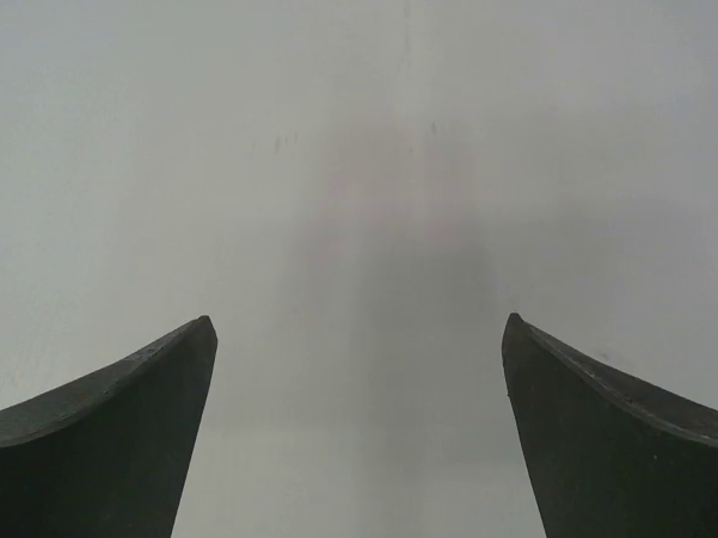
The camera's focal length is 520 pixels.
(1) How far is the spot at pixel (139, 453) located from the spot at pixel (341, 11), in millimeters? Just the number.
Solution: 344
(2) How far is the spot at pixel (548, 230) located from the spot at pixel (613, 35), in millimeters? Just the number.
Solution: 158
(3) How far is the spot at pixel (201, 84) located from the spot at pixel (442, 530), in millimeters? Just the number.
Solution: 300
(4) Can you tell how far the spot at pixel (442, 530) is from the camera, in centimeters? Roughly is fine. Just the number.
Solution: 20
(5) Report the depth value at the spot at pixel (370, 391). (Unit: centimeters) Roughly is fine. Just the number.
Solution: 23
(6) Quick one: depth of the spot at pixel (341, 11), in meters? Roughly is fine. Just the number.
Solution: 0.36
